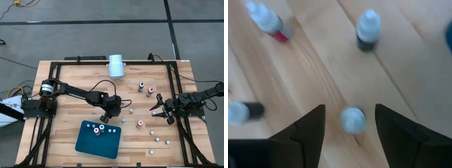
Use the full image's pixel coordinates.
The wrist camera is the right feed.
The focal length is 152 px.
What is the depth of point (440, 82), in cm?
13.2
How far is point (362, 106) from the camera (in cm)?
13.7
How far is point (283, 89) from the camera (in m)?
0.150
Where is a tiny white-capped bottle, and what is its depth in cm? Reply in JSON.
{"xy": [351, 119], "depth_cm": 9.4}
